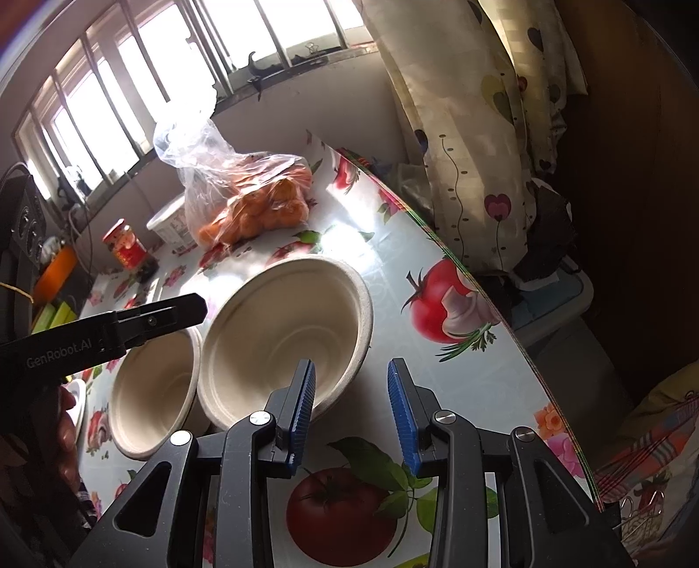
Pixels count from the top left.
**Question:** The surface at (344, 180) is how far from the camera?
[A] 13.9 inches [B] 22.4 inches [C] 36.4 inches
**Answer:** A

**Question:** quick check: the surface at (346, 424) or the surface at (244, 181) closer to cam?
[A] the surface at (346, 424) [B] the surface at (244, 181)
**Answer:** A

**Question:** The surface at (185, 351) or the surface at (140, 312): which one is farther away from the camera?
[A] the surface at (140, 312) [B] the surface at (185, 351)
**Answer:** B

